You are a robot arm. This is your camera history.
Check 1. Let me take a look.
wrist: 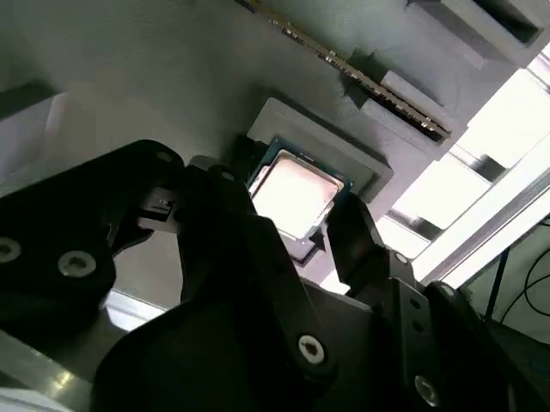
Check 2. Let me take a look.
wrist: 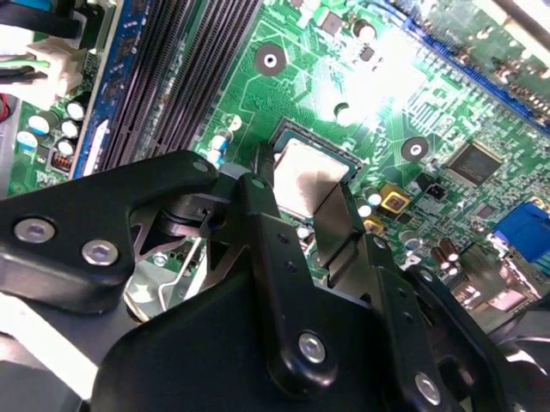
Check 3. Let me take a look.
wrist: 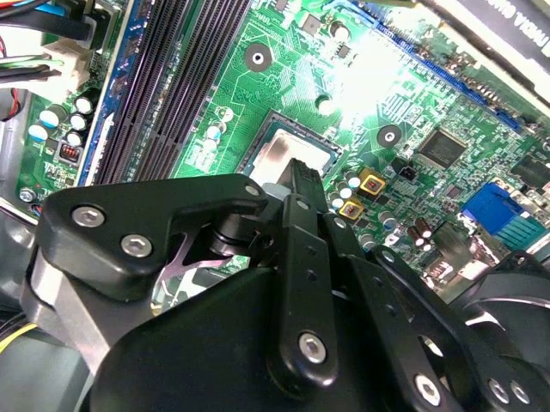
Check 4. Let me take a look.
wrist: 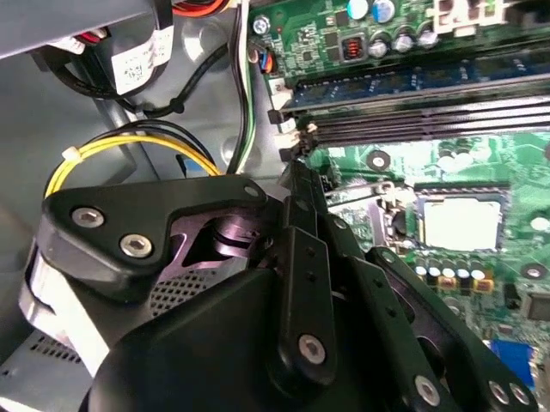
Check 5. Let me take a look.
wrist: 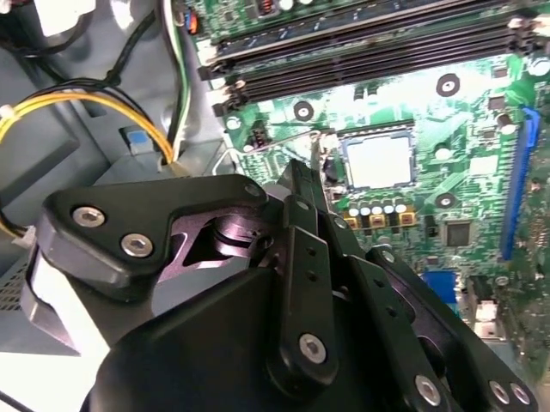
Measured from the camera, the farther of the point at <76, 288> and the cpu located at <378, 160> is the cpu located at <378, 160>.
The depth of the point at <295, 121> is 20.0 cm.
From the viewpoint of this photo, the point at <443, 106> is 17.8 cm away.
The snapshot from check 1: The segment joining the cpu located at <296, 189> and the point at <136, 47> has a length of 8.0 cm.
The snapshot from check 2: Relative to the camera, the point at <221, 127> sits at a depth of 14.6 cm.
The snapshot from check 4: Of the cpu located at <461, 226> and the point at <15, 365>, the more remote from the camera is the cpu located at <461, 226>.
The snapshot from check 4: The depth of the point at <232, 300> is 7.4 cm.
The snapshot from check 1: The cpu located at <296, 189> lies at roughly 13.8 cm from the camera.
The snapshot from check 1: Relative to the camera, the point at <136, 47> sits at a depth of 12.3 cm.
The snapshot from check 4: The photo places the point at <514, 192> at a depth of 16.0 cm.
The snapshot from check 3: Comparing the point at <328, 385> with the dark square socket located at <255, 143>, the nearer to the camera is the point at <328, 385>.
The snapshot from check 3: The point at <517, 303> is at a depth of 14.6 cm.
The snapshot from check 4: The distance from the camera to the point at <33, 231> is 17.0 cm.
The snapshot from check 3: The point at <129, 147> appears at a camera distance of 16.1 cm.
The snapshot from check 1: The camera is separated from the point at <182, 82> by 12.9 cm.
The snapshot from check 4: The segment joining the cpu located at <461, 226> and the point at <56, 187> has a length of 19.4 cm.
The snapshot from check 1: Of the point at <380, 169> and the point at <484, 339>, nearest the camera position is the point at <484, 339>.
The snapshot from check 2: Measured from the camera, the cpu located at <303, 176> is 15.3 cm away.
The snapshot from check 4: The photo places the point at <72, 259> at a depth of 6.7 cm.
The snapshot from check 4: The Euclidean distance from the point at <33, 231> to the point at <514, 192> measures 23.7 cm.
